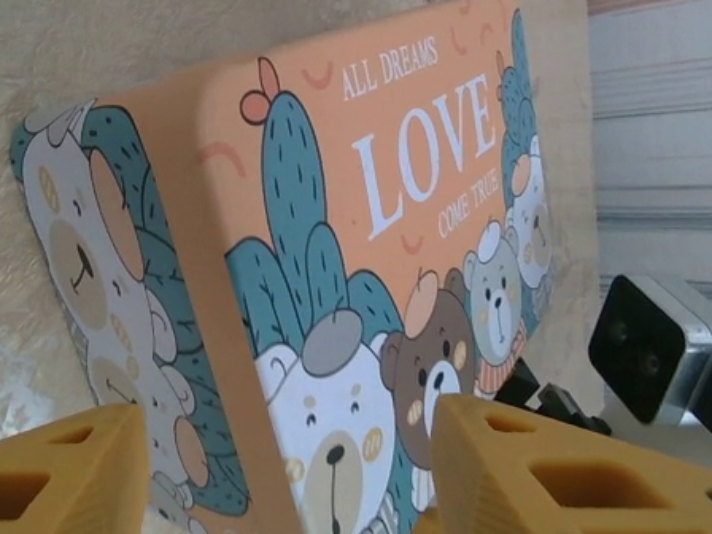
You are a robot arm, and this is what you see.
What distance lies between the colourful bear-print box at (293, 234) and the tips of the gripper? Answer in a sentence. The straight-line distance between the gripper tips and the colourful bear-print box at (293, 234) is 5 centimeters.
